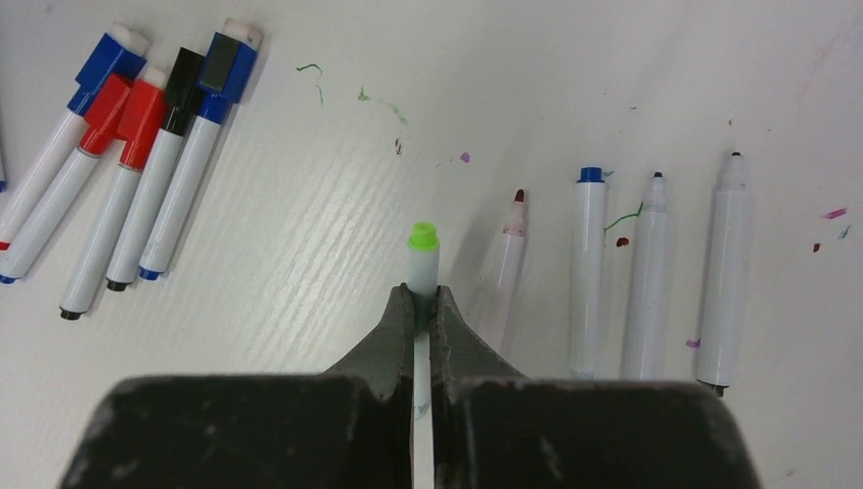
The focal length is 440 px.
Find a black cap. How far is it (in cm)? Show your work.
Location: (184, 96)
Edges: (169, 132), (198, 54)
Size in the image = √((198 - 169)² + (132 - 54)²) = 83 px
Physical size ≈ 3.3 cm
Depth = focal length · physical size / size in the image = 440 · 3.3 / 83 = 17.5 cm
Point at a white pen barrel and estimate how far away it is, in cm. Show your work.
Location: (169, 142)
Edges: (115, 289), (171, 132)
Size in the image = √((171 - 115)² + (289 - 132)²) = 167 px
Physical size ≈ 7.0 cm
Depth = focal length · physical size / size in the image = 440 · 7.0 / 167 = 18.4 cm
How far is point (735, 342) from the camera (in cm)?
15.0
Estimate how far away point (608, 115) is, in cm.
16.0
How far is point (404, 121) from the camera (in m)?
0.17
